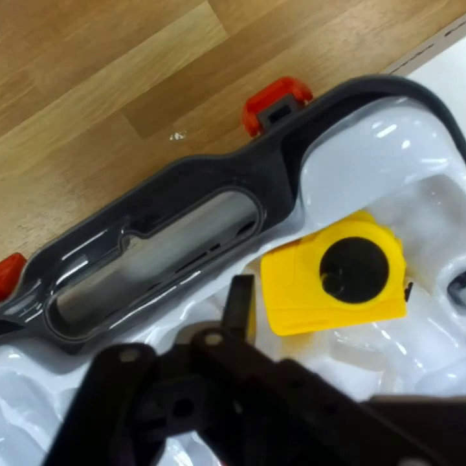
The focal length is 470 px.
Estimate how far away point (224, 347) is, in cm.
11.2
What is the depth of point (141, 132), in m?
0.32
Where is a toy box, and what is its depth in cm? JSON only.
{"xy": [265, 178], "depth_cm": 18.8}
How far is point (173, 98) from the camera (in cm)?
31.7
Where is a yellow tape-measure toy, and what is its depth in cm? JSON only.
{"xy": [314, 285], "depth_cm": 19.7}
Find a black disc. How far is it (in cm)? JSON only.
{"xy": [356, 270], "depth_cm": 19.8}
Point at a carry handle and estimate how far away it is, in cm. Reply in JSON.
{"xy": [148, 204], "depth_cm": 18.7}
